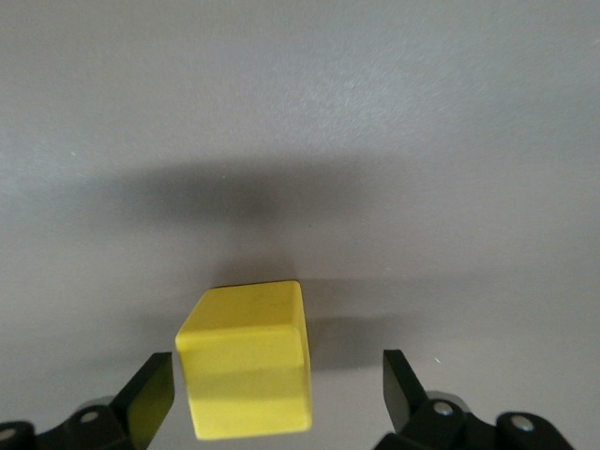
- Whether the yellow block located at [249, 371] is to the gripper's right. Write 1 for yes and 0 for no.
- 0
